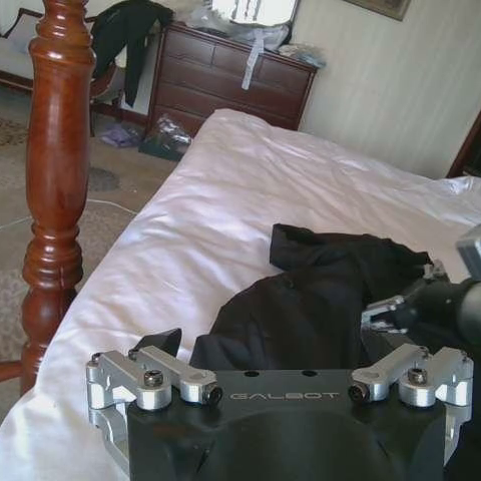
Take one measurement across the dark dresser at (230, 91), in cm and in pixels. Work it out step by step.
Physical span ≈ 112.6 cm
Endpoints: (156, 73), (302, 109)
Apparent span = √((302 - 156)² + (109 - 73)²) = 150 px
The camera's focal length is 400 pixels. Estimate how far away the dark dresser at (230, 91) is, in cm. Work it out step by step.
Depth = focal length · physical span / apparent span = 400 · 112.6 / 150 = 300.3 cm
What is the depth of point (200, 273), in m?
0.53
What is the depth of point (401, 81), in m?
3.36
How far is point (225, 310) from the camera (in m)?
0.41
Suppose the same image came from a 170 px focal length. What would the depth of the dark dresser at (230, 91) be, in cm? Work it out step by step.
Depth = focal length · physical span / apparent span = 170 · 112.6 / 150 = 127.6 cm
